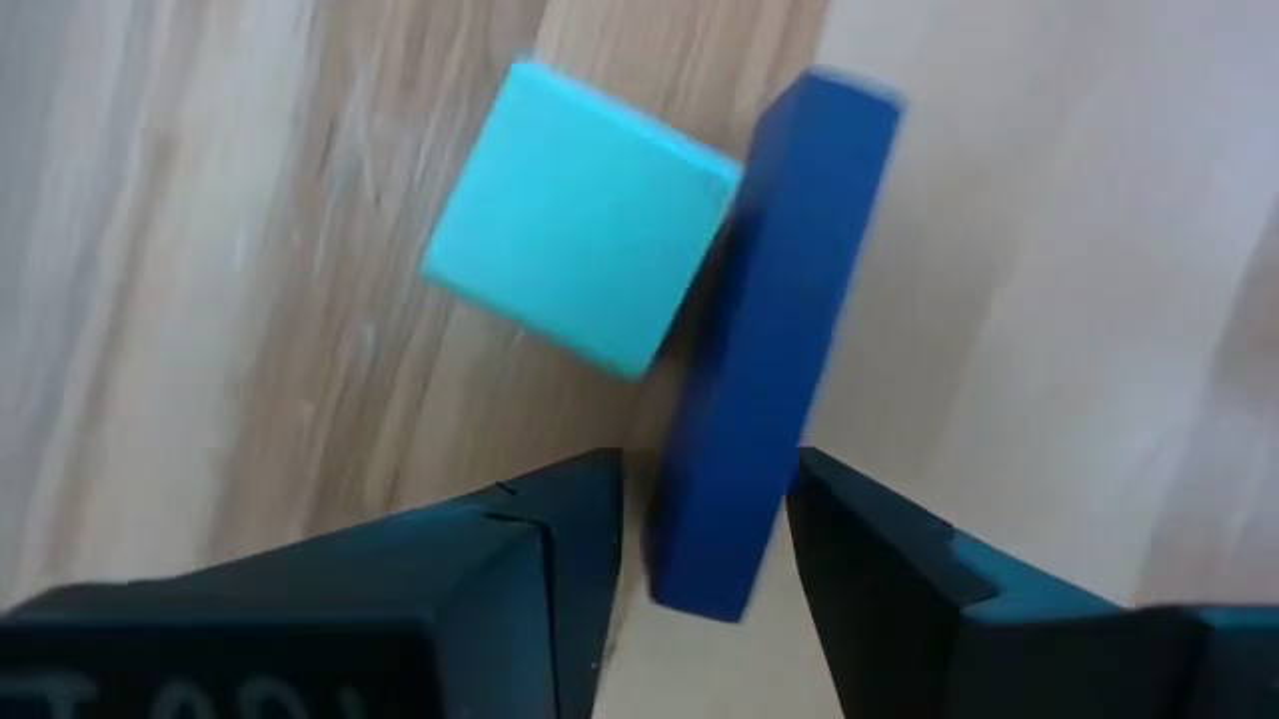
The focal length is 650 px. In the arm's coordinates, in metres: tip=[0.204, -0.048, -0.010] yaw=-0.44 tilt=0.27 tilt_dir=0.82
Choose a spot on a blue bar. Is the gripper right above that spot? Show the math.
Blue bar: at (770, 460)
Spot straight below the gripper: (705, 479)
Gap right in the image ≈ 0.004 m
Gap up in the image ≈ 0.008 m
Image right, in the arm's axes = (cos(yaw), sin(yaw)) = (cos(-0.44), sin(-0.44)) = (0.905, -0.426)
Image up, in the arm's axes = (-sin(yaw), cos(yaw)) = (0.426, 0.905)
Move = gap right * image right + gap up * image up = 0.004 * (0.905, -0.426) + 0.008 * (0.426, 0.905) = (0.007, 0.006) m
Goal = tip + move = (0.204, -0.048) + (0.007, 0.006) = (0.211, -0.042) m
Length of the move = sqrt(0.007^2 + 0.006^2) = 0.009 m
Lined up (within 0.02 m)? 0.009 < 0.02, so yes
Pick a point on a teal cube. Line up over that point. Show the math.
Teal cube: at (580, 220)
Spot straight below the gripper: (705, 479)
Gap right in the image ≈ -0.021 m
Gap up in the image ≈ 0.039 m
Image right, in the arm's axes = (cos(yaw), sin(yaw)) = (cos(-0.44), sin(-0.44)) = (0.905, -0.426)
Image up, in the arm's axes = (-sin(yaw), cos(yaw)) = (0.426, 0.905)
Move = gap right * image right + gap up * image up = -0.021 * (0.905, -0.426) + 0.039 * (0.426, 0.905) = (-0.002, 0.044) m
Goal = tip + move = (0.204, -0.048) + (-0.002, 0.044) = (0.202, -0.004) m
Length of the move = sqrt((-0.002)^2 + 0.044^2) = 0.044 m
Already lined up (within 0.02 m)? 0.044 >= 0.02, so no
